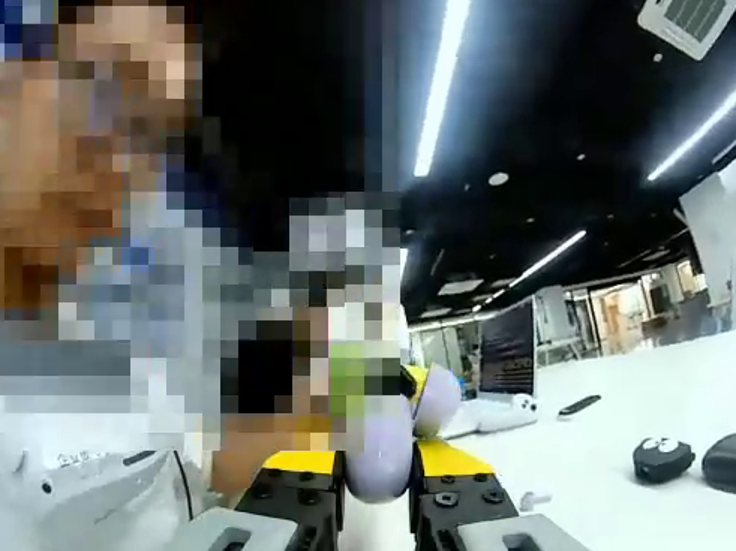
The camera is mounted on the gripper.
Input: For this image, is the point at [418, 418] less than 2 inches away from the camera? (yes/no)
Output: No
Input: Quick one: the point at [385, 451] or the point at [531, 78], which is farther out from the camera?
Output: The point at [531, 78]
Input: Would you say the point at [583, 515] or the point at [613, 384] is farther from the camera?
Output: The point at [613, 384]
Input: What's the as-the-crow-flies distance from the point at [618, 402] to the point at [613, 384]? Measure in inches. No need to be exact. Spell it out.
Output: Eight inches
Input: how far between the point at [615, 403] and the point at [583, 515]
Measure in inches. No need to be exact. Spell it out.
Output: Sixteen inches
